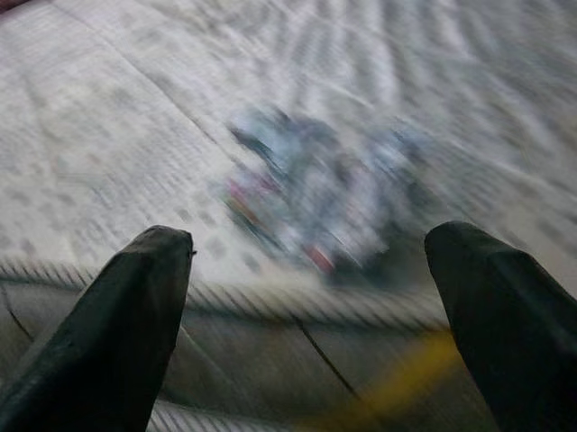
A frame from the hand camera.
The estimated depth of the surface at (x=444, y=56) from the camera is 272 millimetres.
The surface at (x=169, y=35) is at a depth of 402 millimetres.
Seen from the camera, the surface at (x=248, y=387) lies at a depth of 149 millimetres.
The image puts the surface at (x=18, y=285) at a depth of 171 millimetres.
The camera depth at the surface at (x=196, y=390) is 156 millimetres.
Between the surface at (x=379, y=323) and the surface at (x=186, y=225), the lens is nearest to the surface at (x=379, y=323).
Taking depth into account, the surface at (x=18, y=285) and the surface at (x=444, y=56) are 302 millimetres apart.
